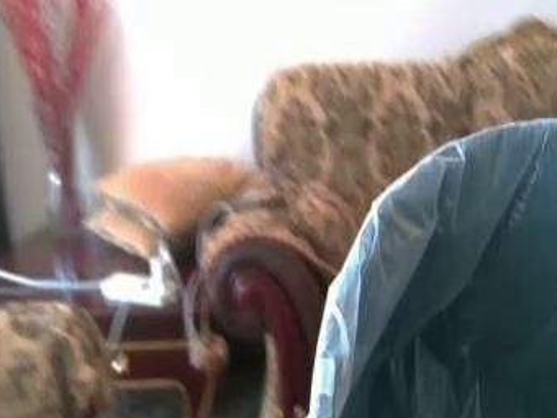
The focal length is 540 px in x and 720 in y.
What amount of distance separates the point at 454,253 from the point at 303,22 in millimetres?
2098

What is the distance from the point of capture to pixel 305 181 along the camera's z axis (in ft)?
6.29

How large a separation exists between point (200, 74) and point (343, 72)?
644 millimetres

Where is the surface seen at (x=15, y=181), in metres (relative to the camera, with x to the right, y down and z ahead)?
(-1.180, -0.091, 2.412)

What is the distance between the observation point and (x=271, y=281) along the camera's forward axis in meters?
1.41

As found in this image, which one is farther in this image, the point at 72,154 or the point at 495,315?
the point at 72,154

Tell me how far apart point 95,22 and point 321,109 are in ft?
3.30

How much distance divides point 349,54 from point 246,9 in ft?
1.47

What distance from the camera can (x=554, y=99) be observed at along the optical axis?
6.370 feet

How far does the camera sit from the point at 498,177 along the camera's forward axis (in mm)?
227

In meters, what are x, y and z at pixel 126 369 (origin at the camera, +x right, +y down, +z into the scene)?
(-0.456, 0.362, 1.581)

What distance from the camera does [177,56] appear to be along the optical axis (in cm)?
228.7

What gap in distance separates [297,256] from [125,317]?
0.53 metres

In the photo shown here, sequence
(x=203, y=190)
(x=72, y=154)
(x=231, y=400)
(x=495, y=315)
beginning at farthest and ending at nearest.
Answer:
1. (x=72, y=154)
2. (x=203, y=190)
3. (x=231, y=400)
4. (x=495, y=315)

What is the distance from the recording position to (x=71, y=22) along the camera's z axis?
7.201 ft

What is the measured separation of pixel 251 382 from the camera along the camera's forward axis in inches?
61.10

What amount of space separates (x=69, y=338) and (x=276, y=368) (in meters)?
0.62

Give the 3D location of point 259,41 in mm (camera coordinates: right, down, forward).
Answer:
(-79, -517, 2263)

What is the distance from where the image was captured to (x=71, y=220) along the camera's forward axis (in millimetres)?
2169

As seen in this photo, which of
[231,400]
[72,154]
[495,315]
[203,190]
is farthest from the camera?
[72,154]

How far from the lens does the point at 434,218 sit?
8.70 inches

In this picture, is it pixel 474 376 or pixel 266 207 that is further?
pixel 266 207
